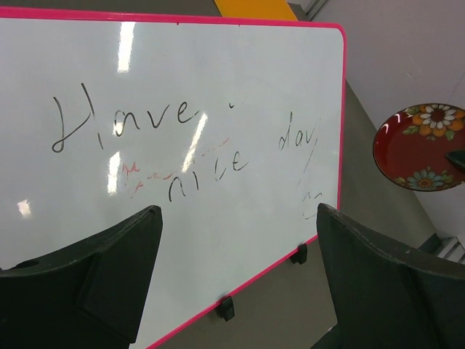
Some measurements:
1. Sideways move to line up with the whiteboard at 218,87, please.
1.9 centimetres to the left
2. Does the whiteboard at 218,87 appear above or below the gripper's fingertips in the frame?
above
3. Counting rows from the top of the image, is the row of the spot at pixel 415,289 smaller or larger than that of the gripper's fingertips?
larger
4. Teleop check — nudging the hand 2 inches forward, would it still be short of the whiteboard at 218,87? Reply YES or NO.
YES
